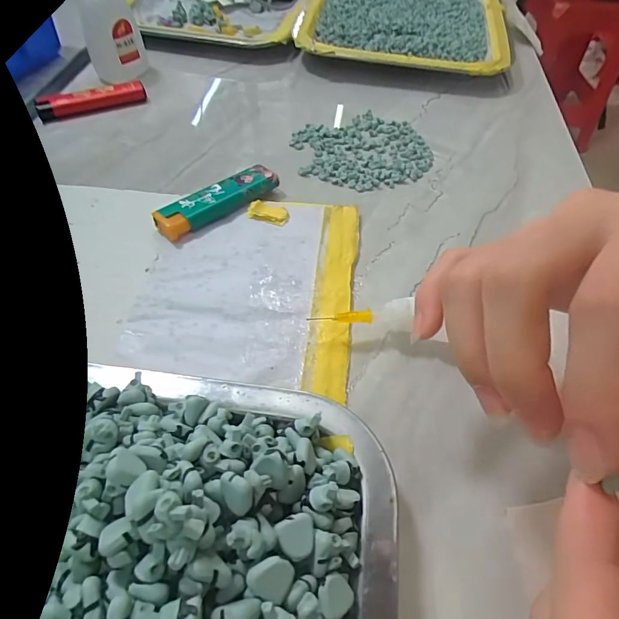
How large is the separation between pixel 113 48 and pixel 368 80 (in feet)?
0.690

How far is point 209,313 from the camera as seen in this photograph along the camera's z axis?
220 millimetres

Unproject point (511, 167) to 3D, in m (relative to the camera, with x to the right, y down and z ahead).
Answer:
(0.141, -0.099, 0.309)

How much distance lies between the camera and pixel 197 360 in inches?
8.06

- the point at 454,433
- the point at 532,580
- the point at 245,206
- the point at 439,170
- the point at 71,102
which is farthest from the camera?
the point at 71,102

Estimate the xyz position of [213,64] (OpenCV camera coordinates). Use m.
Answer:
(-0.088, -0.223, 0.402)

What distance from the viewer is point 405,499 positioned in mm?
170

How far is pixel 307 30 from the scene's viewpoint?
0.396 metres

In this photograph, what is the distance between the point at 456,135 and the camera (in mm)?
333

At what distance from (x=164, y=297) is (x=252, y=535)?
0.136 meters

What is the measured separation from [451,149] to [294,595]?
11.81 inches

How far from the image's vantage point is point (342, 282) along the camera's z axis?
0.236 metres

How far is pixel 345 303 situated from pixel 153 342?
96mm

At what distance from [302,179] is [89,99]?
0.188 metres

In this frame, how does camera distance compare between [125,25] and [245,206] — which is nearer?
[245,206]

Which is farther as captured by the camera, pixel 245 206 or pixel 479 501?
pixel 245 206

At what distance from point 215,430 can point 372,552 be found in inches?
2.65

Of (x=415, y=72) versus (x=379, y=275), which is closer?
(x=379, y=275)

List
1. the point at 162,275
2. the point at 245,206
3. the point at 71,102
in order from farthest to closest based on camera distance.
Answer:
the point at 71,102 > the point at 245,206 > the point at 162,275

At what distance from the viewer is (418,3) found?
480 millimetres

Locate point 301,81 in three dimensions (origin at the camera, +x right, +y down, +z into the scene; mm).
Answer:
(-7, -199, 385)

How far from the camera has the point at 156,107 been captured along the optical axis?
35.4 cm

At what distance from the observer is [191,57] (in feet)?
1.344
